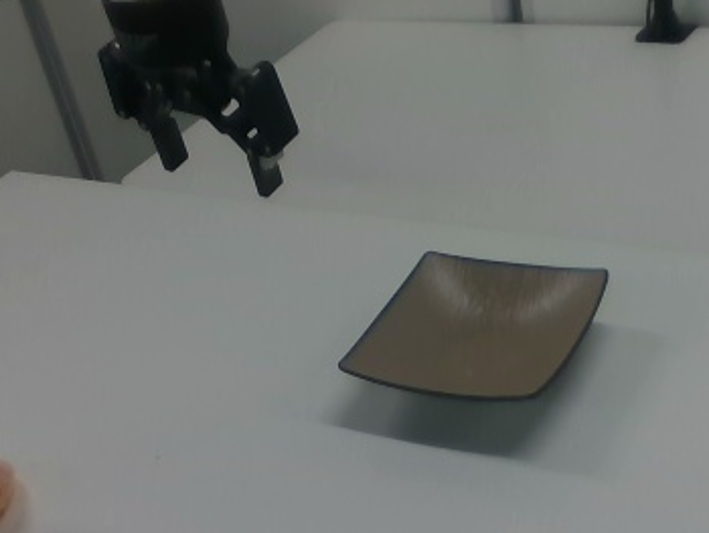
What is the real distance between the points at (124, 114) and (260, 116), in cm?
13.7
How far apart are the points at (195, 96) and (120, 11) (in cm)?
7.7
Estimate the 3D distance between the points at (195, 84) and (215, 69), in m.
0.024
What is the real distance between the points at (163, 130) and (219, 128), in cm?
8.1
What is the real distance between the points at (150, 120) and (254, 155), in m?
0.094
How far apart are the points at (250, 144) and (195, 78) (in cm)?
5.8
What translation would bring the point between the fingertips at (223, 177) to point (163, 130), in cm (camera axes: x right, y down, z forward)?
-4.4, -3.4, -0.3
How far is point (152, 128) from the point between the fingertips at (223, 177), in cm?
6.2
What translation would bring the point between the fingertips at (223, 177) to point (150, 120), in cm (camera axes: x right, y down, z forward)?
-5.0, -3.9, -1.9
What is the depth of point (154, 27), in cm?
78.6
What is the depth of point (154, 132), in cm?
90.5
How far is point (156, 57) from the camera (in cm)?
80.1
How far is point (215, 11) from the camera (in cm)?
80.8
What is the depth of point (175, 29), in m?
0.790
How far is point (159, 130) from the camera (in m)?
0.905
